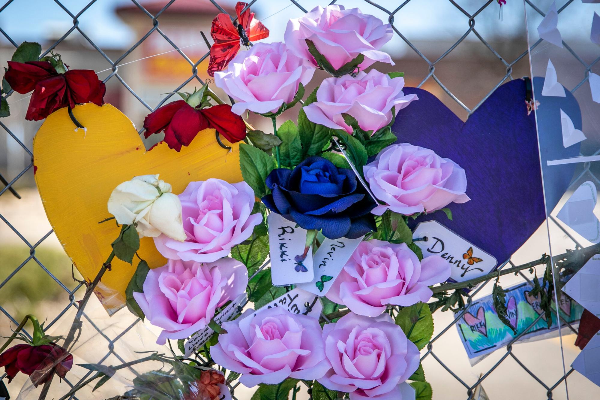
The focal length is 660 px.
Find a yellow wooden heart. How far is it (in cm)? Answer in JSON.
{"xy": [103, 169], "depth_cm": 57.8}
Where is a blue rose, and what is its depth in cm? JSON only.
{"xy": [321, 198], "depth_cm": 50.9}
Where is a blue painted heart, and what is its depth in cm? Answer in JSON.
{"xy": [496, 161], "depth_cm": 60.1}
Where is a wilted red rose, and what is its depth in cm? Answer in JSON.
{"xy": [193, 122], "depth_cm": 55.6}
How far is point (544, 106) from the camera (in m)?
0.55
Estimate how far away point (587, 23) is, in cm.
54.6
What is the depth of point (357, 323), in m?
0.53
